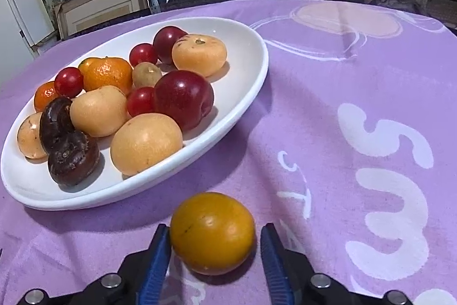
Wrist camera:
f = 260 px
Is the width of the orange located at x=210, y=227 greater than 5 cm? no
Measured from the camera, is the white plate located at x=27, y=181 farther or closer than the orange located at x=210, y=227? farther
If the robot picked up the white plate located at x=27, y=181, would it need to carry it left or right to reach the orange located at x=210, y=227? right
